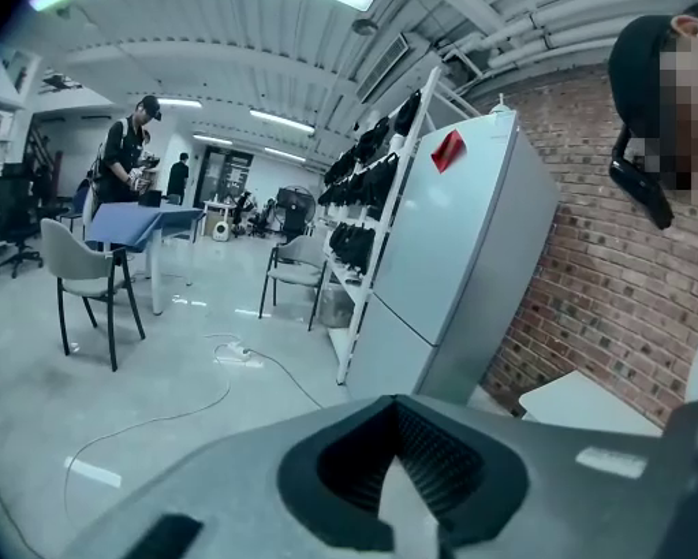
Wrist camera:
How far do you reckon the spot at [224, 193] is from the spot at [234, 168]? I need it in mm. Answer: Close to 637 mm.
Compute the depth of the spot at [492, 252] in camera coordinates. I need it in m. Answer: Approximately 0.585 m.
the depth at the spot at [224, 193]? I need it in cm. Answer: Roughly 474.6 cm.
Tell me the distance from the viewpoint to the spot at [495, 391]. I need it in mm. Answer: Looks like 841 mm.
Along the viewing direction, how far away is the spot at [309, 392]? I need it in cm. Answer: It's roughly 114.5 cm from the lens.
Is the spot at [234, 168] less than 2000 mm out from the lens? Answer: no
